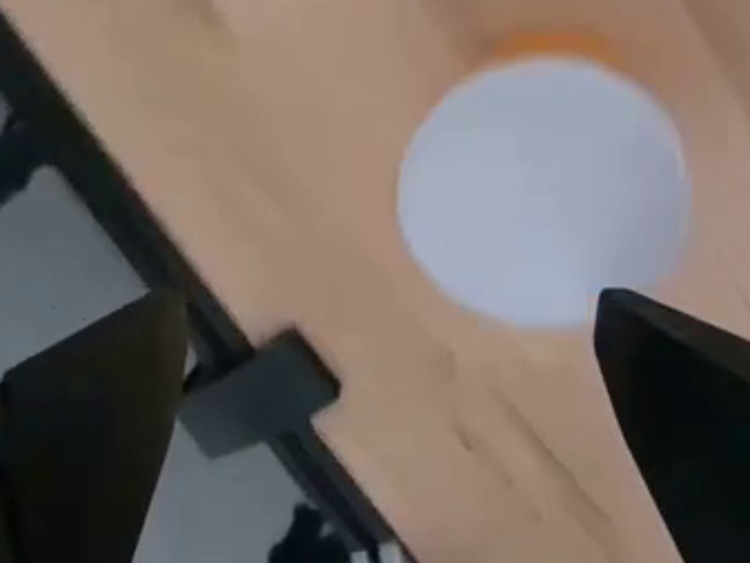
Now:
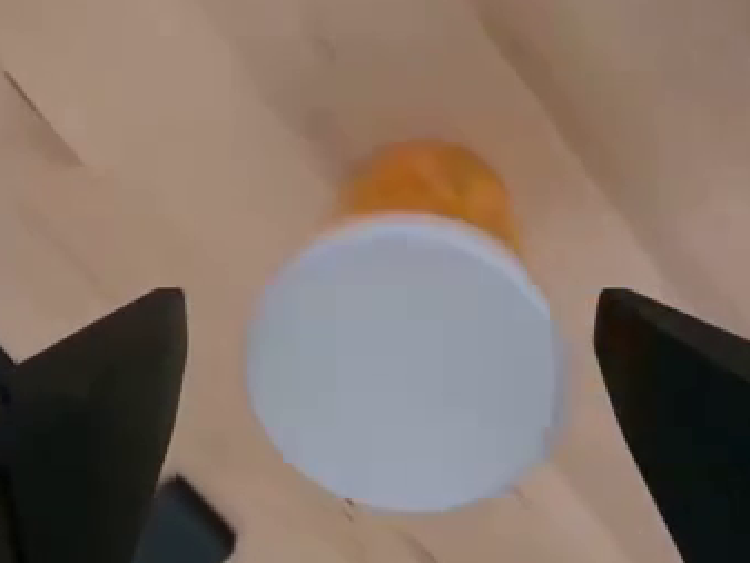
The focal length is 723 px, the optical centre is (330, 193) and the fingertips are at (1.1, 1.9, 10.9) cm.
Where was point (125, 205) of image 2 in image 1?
[273, 80]
